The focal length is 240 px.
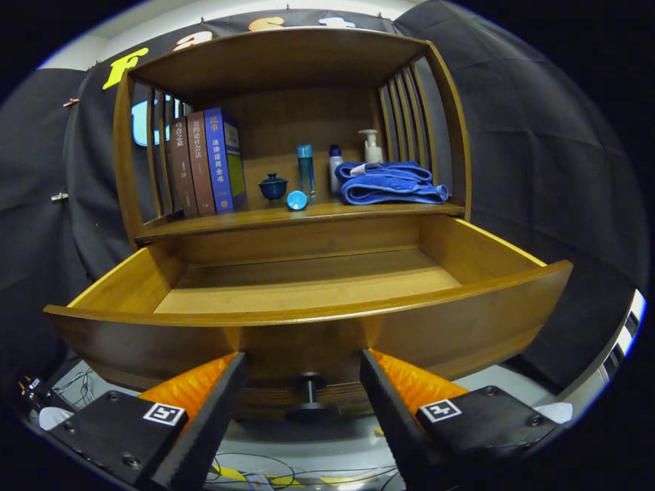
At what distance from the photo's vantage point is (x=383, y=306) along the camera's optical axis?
5.08 inches

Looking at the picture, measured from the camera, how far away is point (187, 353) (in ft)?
0.400

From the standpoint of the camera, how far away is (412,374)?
10.0 centimetres

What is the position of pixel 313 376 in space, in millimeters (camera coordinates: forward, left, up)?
(135, 7, -97)

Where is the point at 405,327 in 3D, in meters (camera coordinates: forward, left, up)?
(0.131, -0.048, -0.055)

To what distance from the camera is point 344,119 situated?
1.961 feet

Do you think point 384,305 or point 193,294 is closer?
point 384,305

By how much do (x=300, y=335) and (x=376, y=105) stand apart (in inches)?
28.26

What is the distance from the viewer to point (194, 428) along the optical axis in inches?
1.96

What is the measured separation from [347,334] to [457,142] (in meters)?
0.363

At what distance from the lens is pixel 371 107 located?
586 millimetres

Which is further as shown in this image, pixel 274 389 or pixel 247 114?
pixel 247 114

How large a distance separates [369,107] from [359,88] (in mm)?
79

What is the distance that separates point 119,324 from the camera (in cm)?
11.0

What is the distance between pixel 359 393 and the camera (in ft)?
0.469

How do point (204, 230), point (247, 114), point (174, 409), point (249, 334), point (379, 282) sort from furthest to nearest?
1. point (247, 114)
2. point (379, 282)
3. point (204, 230)
4. point (249, 334)
5. point (174, 409)

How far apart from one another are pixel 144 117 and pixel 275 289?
110.2 centimetres
